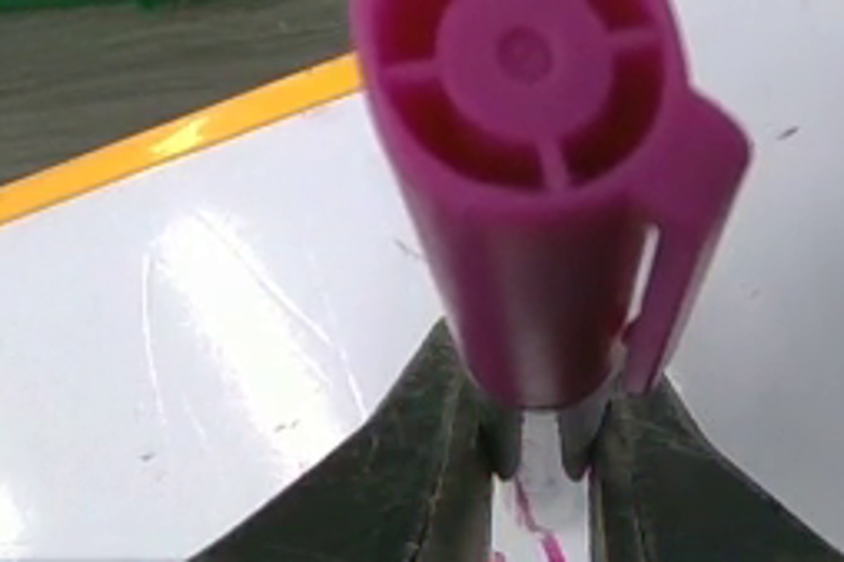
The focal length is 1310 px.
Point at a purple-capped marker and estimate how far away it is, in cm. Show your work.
Pixel: (549, 138)
Endpoints: (406, 200), (692, 90)
Size in the image = sqrt((692 - 406)^2 + (200 - 90)^2) = 306 px
Physical size: about 1.4 cm
Distance = focal length * physical size / size in the image = 1310 * 1.4 / 306 = 6.0 cm
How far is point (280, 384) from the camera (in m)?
0.203
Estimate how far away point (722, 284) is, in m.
0.182
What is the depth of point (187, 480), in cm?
21.1
